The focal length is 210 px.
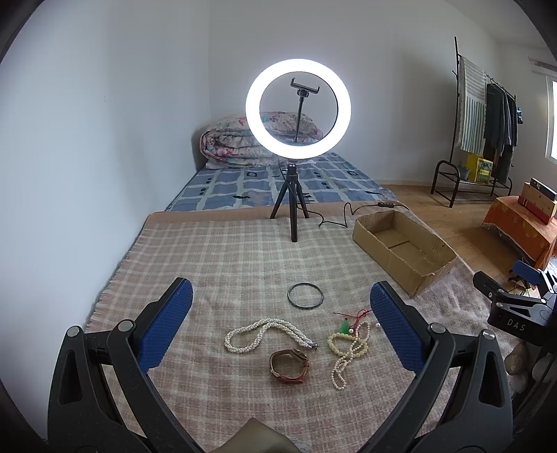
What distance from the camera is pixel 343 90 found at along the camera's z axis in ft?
1.42

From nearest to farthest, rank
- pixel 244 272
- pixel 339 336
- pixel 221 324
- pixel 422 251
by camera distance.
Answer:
pixel 339 336 < pixel 221 324 < pixel 244 272 < pixel 422 251

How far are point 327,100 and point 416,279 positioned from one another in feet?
5.38

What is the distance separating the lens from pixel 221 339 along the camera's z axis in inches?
12.32

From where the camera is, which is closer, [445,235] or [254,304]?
[254,304]

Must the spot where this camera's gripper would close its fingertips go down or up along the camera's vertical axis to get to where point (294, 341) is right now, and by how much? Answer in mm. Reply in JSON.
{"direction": "down", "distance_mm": 167}

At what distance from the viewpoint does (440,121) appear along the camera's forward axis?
162.6 cm

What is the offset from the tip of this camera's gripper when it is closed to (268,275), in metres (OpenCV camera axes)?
(-0.023, 0.086, 0.328)

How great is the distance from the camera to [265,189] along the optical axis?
935 millimetres

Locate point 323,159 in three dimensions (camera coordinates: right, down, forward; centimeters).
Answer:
(31.6, -43.2, 147.2)

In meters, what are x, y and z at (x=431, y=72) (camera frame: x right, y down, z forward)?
(1.553, -1.499, 1.367)

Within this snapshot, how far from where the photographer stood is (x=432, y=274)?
33.9 centimetres

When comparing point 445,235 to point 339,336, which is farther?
point 445,235

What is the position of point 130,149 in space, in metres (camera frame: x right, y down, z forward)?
(-0.462, -0.219, 0.525)

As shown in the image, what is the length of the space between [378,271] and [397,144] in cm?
181.0

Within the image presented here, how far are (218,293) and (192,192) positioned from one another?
2.189ft

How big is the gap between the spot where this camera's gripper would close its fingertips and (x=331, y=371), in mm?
248

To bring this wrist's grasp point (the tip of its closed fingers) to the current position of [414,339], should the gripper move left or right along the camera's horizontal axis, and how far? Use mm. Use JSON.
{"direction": "right", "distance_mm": 52}

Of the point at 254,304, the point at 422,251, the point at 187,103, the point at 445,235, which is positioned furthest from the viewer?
the point at 445,235

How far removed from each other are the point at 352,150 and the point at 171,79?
155.2cm

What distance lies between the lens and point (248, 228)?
0.62 m

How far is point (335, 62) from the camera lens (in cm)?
138.7

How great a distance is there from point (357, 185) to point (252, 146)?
2.119 feet

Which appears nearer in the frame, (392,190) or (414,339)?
(414,339)

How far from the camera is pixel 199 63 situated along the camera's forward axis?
3.618ft

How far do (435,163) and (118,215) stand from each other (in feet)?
8.72

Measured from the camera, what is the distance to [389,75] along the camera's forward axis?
4.687 feet
